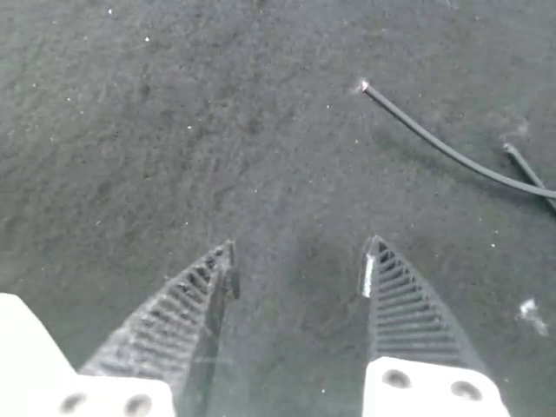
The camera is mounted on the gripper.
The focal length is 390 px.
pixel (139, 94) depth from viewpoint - 17.0 cm
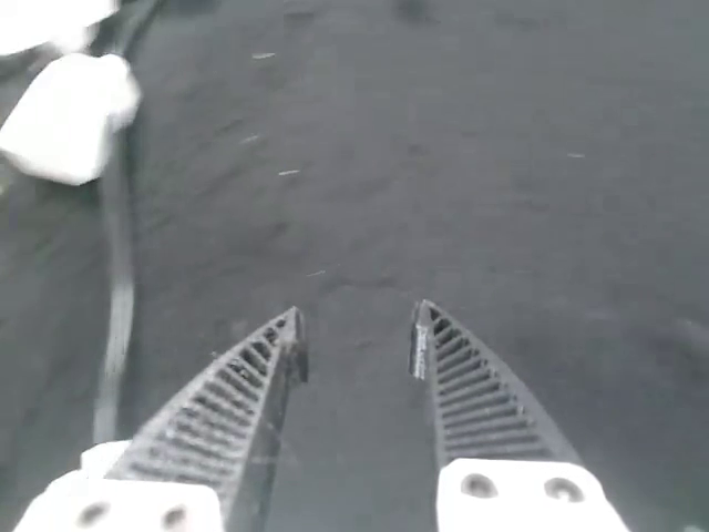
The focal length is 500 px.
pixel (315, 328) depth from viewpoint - 18.6 cm
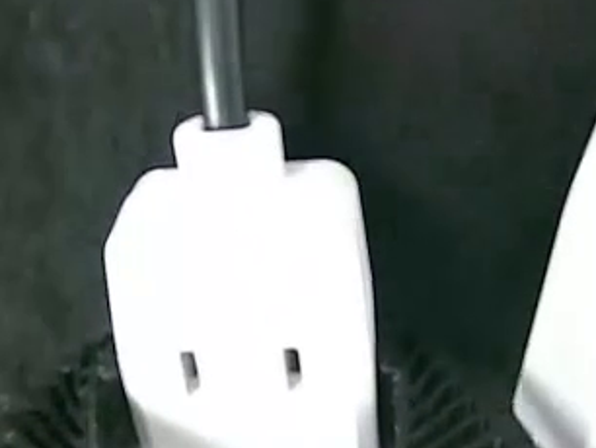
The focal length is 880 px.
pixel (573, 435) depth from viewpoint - 10.6 cm
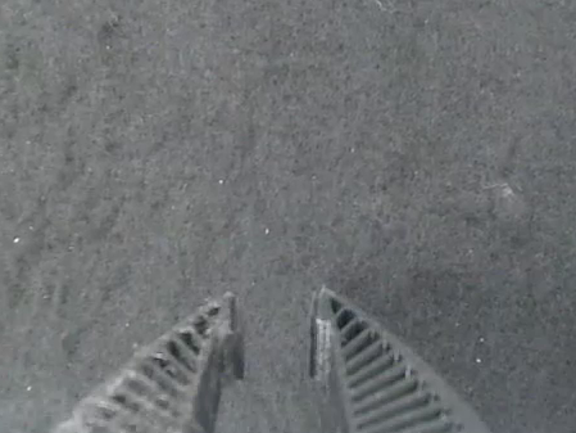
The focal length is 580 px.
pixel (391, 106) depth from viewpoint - 16.7 cm
